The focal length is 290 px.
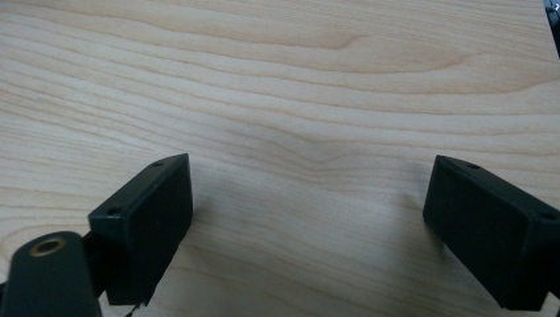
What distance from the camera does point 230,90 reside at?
0.426ft

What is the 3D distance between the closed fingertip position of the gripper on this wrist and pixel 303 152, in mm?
9

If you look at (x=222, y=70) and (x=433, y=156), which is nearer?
(x=433, y=156)

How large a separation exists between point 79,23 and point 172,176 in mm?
130

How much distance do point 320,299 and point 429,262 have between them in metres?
0.039

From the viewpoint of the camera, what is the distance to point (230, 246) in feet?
0.327

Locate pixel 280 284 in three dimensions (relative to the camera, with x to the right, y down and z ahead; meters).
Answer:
(0.000, 0.042, 0.094)

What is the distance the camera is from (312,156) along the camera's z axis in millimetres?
115

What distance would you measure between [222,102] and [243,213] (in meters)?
0.051

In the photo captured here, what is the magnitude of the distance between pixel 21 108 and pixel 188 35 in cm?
8.2

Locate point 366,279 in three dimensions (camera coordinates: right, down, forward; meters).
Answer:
(0.029, 0.040, 0.094)

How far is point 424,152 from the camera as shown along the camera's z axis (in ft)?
0.378

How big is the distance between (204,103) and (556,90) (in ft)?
0.518

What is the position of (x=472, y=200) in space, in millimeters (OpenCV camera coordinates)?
(49, 11, 72)

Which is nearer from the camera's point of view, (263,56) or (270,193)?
(270,193)

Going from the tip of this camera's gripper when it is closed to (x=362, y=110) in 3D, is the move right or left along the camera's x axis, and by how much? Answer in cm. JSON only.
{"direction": "right", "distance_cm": 2.7}

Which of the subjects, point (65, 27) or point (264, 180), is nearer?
point (264, 180)

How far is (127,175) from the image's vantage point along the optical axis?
112 mm

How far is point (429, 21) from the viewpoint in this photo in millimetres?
149

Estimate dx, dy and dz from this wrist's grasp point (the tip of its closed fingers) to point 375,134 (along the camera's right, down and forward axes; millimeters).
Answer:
(31, -17, 7)

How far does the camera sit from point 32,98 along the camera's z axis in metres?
0.129

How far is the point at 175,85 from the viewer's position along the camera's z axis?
132 millimetres

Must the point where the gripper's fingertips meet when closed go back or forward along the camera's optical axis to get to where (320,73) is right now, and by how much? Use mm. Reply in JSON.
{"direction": "forward", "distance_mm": 21}

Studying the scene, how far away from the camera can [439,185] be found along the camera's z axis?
84 millimetres
